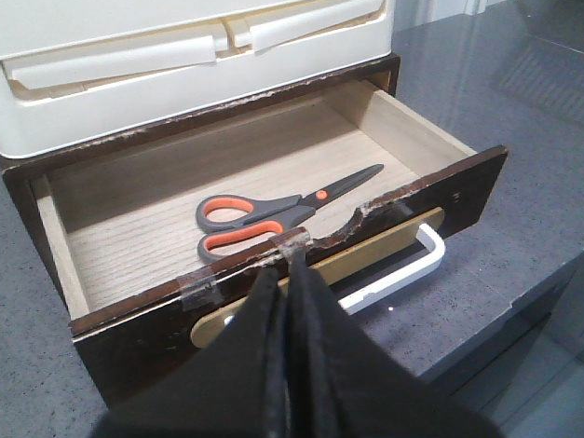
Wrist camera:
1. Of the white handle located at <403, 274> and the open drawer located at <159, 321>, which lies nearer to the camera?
the open drawer
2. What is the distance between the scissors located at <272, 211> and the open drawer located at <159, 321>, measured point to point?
about 15.6 centimeters
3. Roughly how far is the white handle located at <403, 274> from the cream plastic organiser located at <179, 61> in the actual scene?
about 21.1 centimeters
